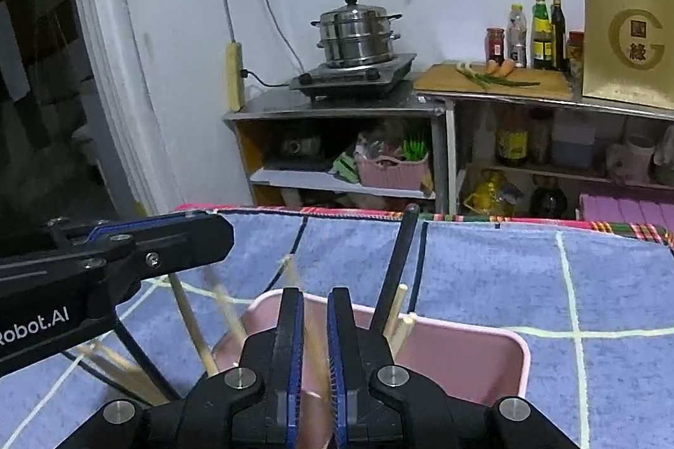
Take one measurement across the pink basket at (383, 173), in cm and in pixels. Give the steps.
True span: about 22.1 cm
Opposite edges: (358, 172), (428, 172)
Span in pixels = 428 - 358 = 70 px
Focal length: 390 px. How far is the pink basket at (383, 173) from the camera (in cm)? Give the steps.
Depth = focal length * true span / span in pixels = 390 * 22.1 / 70 = 123.1 cm
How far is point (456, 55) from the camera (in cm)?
131.5
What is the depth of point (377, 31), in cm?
114.6
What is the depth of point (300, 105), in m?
1.231
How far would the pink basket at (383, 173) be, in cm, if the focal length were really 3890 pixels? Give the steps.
Depth = focal length * true span / span in pixels = 3890 * 22.1 / 70 = 1228.1 cm
